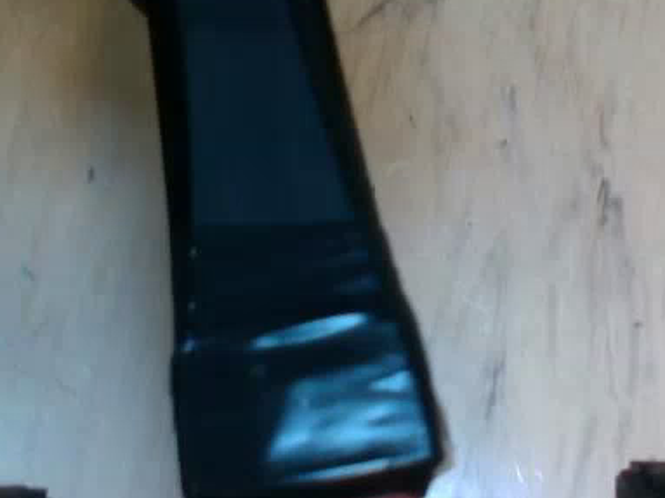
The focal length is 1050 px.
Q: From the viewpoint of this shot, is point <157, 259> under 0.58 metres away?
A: Yes
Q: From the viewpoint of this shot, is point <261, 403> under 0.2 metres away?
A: Yes
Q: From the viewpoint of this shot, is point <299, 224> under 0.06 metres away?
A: No
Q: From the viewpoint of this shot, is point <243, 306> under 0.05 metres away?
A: No
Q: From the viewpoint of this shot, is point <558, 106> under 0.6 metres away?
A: Yes
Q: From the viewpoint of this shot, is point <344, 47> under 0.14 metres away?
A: No
